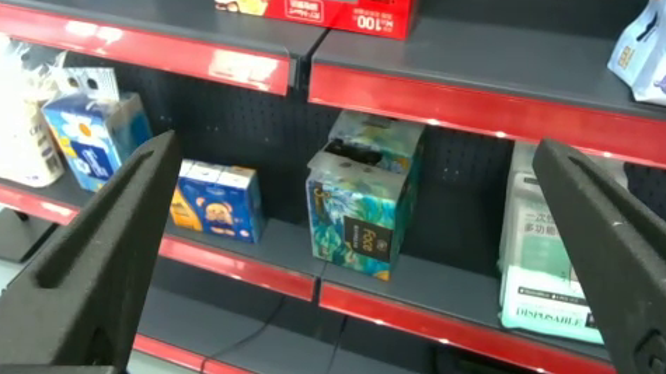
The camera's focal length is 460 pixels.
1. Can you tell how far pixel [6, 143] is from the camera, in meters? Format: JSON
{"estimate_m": 0.776}
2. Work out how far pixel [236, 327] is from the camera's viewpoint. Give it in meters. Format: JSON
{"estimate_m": 1.000}
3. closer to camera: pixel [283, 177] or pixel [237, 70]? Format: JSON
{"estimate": "pixel [237, 70]"}
